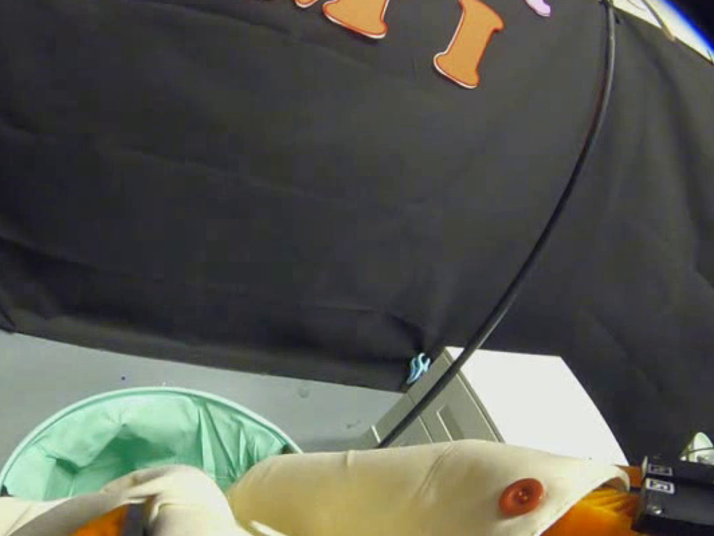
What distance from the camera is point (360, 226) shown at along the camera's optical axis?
99.5 cm

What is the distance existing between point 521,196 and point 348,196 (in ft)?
1.49

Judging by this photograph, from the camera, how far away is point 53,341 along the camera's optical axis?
37.63 inches

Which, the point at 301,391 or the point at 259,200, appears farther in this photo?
the point at 301,391

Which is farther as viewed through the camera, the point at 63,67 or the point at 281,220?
the point at 281,220

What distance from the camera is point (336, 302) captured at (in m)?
1.14

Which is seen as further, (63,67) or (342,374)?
(342,374)

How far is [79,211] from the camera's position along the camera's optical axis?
30.45 inches

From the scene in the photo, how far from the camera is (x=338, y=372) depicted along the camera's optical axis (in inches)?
53.46

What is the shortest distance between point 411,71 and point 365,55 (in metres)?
0.10

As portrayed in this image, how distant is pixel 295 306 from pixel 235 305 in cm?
15.9

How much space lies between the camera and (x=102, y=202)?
2.560 ft

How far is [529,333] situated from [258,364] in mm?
813

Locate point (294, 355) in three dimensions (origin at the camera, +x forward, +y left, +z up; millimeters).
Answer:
(1258, 182, -295)

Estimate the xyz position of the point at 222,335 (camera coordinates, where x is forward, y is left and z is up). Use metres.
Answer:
(1.130, 0.370, -0.212)

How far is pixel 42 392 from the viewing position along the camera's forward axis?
83.8cm

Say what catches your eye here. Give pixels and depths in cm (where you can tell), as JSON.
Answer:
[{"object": "grey floor", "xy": [3, 383], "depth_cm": 78.8}, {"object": "green laundry hamper", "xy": [145, 437]}, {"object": "cream garment", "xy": [380, 511]}, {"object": "red button", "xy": [521, 495]}]

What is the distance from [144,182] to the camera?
0.79 meters
